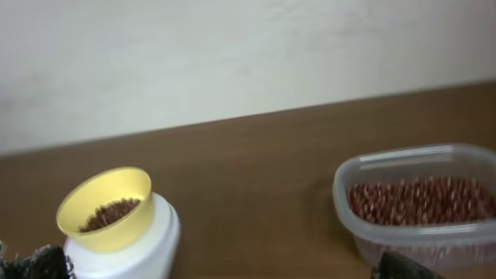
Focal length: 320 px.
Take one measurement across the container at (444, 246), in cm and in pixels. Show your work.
Actual span ≈ 12.4 cm
Edge pixels: (431, 145), (445, 267)
Span in the image = √((445 - 431)² + (267 - 145)²) = 123 px
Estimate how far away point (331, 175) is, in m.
0.46
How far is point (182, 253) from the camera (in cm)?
40.8
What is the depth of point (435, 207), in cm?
32.8
